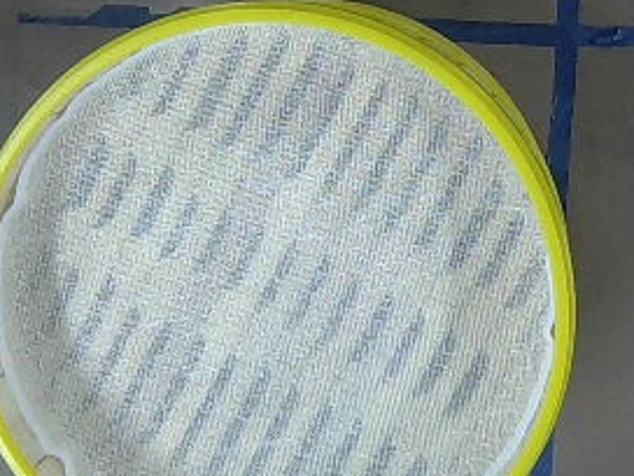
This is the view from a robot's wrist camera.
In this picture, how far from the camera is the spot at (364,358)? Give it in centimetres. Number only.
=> 43.2
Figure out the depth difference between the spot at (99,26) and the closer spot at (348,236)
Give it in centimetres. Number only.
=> 8.6
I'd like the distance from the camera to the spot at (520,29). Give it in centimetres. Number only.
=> 47.7
